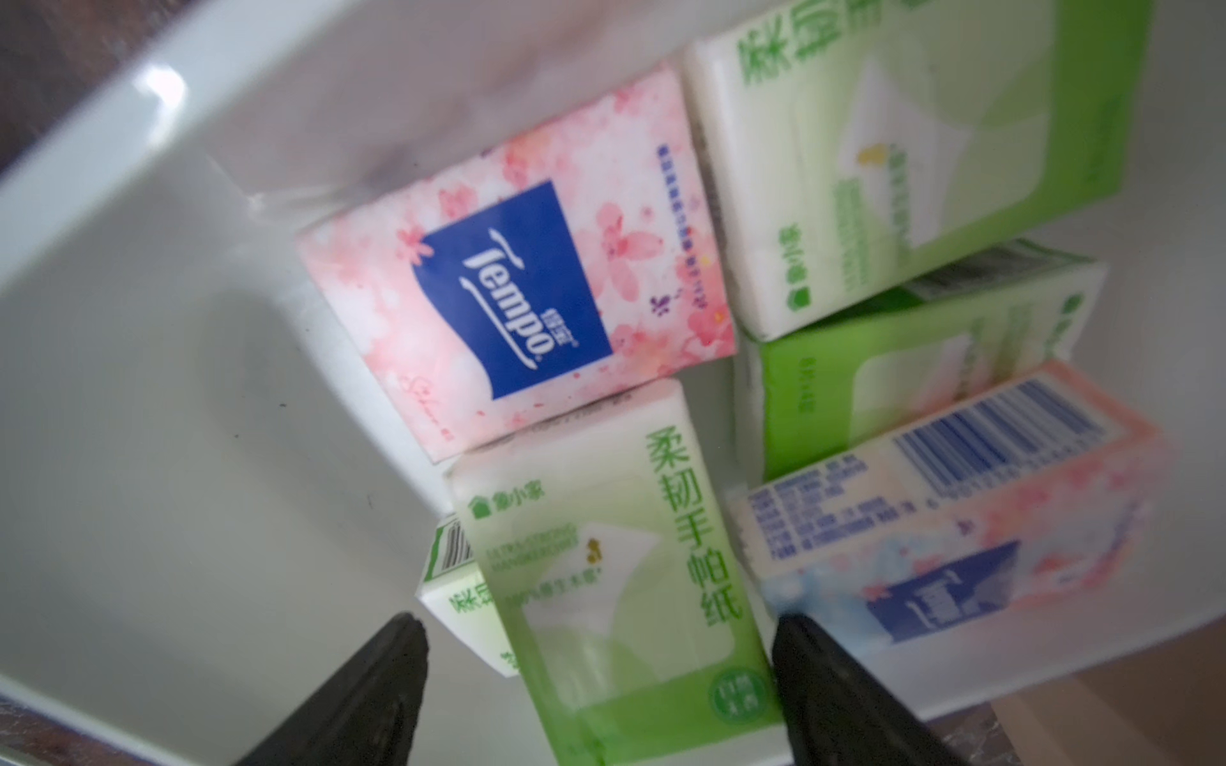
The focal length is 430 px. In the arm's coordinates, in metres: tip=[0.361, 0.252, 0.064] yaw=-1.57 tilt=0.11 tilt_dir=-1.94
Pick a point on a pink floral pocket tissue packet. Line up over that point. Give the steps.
Pink floral pocket tissue packet: at (521, 288)
Where the gripper would land: (601, 630)
Gap right in the image ≈ -0.014 m
Gap up in the image ≈ 0.065 m
Image right, in the arm's axes = (cos(yaw), sin(yaw)) = (cos(-1.57), sin(-1.57)) = (0.001, -1.000)
Image up, in the arm's axes = (-sin(yaw), cos(yaw)) = (1.000, 0.001)
Move = gap right · image right + gap up · image up = -0.014 · (0.001, -1.000) + 0.065 · (1.000, 0.001) = (0.065, 0.014) m
Target = tip + move = (0.361, 0.252) + (0.065, 0.014) = (0.426, 0.266) m
Distance to move = √(0.065² + 0.014²) = 0.066 m
Already lined up (within 0.02 m)? 0.066 ≥ 0.02, so no
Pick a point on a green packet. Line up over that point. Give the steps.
Green packet: at (585, 501)
Where the gripper would land: (601, 630)
Gap right in the image ≈ -0.003 m
Gap up in the image ≈ 0.028 m
Image right, in the arm's axes = (cos(yaw), sin(yaw)) = (cos(-1.57), sin(-1.57)) = (0.001, -1.000)
Image up, in the arm's axes = (-sin(yaw), cos(yaw)) = (1.000, 0.001)
Move = gap right · image right + gap up · image up = -0.003 · (0.001, -1.000) + 0.028 · (1.000, 0.001) = (0.028, 0.003) m
Target = tip + move = (0.361, 0.252) + (0.028, 0.003) = (0.389, 0.255) m
Distance to move = √(0.028² + 0.003²) = 0.028 m
Already lined up (within 0.02 m)? 0.028 ≥ 0.02, so no
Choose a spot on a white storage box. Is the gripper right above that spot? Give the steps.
White storage box: at (219, 528)
Where the gripper would land: (601, 630)
Gap right in the image ≈ -0.095 m
Gap up in the image ≈ 0.008 m
Image right, in the arm's axes = (cos(yaw), sin(yaw)) = (cos(-1.57), sin(-1.57)) = (0.001, -1.000)
Image up, in the arm's axes = (-sin(yaw), cos(yaw)) = (1.000, 0.001)
Move = gap right · image right + gap up · image up = -0.095 · (0.001, -1.000) + 0.008 · (1.000, 0.001) = (0.008, 0.095) m
Target = tip + move = (0.361, 0.252) + (0.008, 0.095) = (0.369, 0.347) m
Distance to move = √(0.008² + 0.095²) = 0.095 m
Lined up (within 0.02 m)? 0.095 ≥ 0.02, so no
